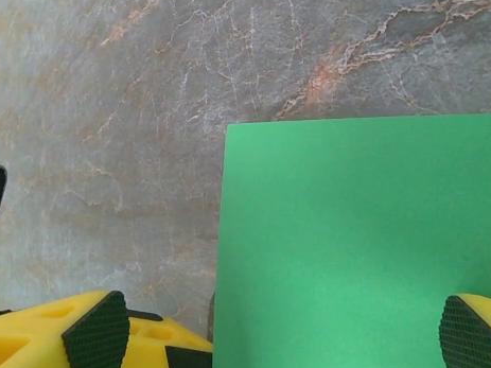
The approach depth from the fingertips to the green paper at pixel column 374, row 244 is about 0.020 metres.
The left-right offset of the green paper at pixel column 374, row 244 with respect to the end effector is 0.024 metres right.
